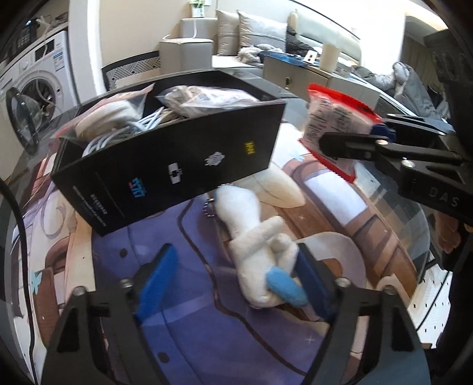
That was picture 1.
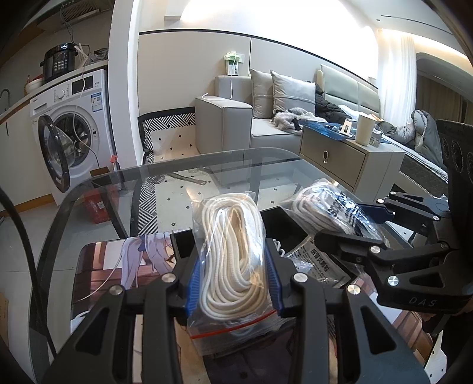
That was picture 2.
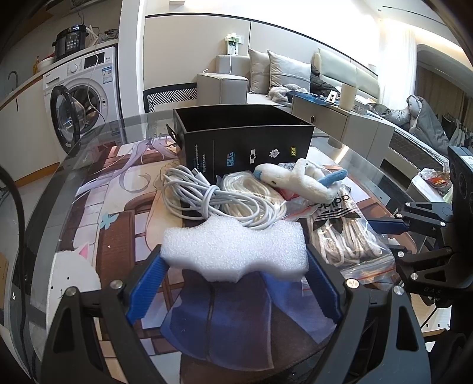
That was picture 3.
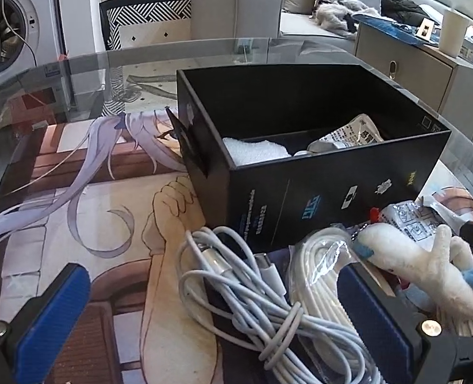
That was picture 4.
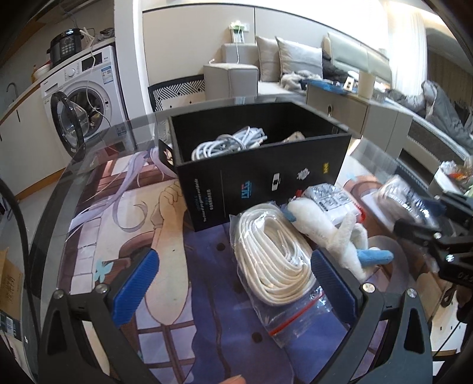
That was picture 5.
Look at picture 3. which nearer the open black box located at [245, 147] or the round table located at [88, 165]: The open black box.
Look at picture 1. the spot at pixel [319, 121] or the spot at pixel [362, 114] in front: The spot at pixel [362, 114].
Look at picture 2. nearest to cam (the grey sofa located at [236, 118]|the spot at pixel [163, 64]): The grey sofa located at [236, 118].
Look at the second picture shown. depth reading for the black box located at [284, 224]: 0.225 m.
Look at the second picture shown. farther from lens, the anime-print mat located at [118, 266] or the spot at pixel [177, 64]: The spot at pixel [177, 64].
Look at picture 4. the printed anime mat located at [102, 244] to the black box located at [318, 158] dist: 0.140 m.
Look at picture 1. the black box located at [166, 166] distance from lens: 0.115 m.
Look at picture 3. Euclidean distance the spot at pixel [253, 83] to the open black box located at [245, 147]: 1.587 m.
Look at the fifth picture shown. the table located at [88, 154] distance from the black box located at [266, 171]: 0.417 m.
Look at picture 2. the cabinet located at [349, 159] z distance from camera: 0.679 m.
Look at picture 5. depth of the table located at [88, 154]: 0.316 m.
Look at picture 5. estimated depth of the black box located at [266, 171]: 0.147 m.
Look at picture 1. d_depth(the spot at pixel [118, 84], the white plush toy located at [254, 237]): 1.014 m.
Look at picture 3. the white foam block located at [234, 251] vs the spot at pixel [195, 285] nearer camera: The white foam block located at [234, 251].
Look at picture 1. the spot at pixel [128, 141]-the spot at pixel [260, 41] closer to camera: The spot at pixel [128, 141].
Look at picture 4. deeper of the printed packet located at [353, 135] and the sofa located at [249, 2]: The sofa.
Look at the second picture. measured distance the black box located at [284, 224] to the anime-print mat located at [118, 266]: 0.233 m.
